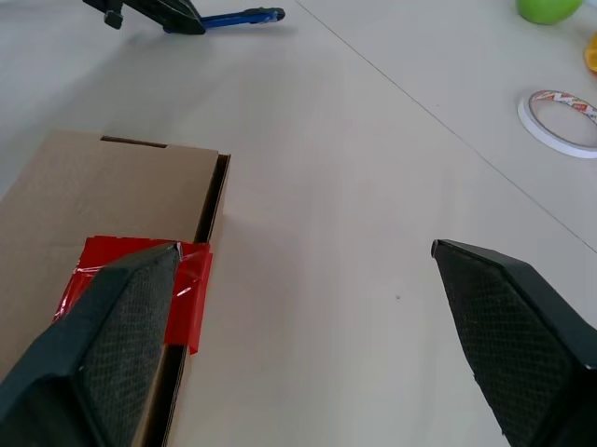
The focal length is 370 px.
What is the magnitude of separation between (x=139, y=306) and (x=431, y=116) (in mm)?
348

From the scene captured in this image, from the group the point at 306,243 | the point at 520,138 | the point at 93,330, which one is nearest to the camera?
the point at 93,330

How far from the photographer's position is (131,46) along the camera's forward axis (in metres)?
0.355

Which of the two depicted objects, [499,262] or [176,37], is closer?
[499,262]

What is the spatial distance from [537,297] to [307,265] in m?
0.183

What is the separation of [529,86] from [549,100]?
0.027 m

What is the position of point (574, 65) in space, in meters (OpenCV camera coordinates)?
(0.336, -0.188, 0.433)

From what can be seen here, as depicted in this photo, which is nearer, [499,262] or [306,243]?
[499,262]

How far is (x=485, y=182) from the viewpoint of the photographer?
319mm

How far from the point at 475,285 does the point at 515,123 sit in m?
0.360

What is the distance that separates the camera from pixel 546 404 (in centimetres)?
6.1

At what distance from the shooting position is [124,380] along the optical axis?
68 mm

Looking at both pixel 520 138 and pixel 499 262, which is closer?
pixel 499 262

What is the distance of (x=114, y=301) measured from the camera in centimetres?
6.6

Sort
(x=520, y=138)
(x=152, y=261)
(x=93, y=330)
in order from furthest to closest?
(x=520, y=138)
(x=152, y=261)
(x=93, y=330)

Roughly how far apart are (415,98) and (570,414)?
13.99 inches

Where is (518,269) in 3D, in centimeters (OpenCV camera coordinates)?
(4.5, 0.9, 7.3)

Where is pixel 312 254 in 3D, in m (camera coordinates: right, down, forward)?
(0.014, 0.022, 0.251)

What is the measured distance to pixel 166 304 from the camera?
0.310ft

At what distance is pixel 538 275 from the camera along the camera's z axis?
2.83 inches

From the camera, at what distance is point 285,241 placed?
0.835ft

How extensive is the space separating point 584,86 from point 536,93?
0.078 meters

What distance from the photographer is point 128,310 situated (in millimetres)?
70
